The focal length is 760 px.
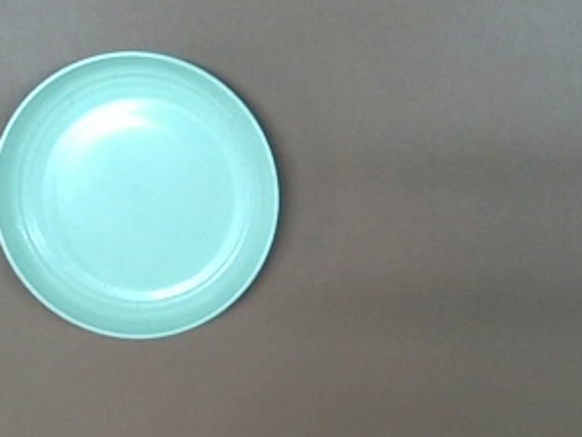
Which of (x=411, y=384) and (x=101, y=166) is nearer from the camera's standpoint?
(x=101, y=166)

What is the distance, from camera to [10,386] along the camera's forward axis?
563 mm

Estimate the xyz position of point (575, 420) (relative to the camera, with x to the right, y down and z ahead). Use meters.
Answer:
(0.225, 0.160, 0.608)

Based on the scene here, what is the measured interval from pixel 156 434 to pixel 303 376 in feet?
0.41

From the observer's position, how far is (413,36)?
1.796 ft

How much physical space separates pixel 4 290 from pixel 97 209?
0.311 ft

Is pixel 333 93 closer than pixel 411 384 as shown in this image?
Yes

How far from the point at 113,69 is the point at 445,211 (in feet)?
0.84

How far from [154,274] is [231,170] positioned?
9.4cm

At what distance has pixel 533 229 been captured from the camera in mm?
578

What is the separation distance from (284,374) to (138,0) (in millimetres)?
290

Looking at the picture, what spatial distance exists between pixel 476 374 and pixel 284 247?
0.18m

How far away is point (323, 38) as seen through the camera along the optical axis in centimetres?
54.2

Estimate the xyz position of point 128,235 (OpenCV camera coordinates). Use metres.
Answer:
(-0.118, 0.012, 0.547)

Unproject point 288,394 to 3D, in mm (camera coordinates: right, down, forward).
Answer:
(-2, 137, 583)

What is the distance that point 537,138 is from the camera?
0.57m

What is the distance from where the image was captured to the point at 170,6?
53.0cm

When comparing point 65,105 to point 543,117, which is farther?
point 543,117

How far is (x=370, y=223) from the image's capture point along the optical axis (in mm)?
566

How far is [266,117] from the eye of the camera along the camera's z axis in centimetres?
54.7

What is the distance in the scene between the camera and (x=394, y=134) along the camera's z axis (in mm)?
557
